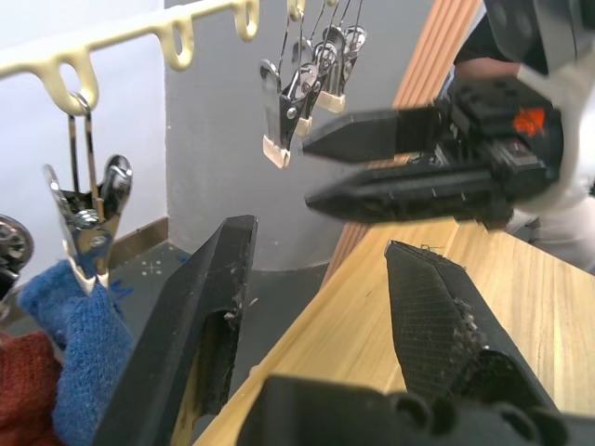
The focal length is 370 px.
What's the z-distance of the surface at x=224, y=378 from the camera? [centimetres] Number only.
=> 6.9
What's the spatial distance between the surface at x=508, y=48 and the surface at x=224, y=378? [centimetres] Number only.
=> 14.5
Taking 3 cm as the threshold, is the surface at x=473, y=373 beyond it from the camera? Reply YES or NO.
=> YES
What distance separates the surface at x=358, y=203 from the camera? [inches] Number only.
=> 5.4
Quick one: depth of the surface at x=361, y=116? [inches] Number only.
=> 7.0
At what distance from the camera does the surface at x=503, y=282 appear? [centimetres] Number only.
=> 45.5
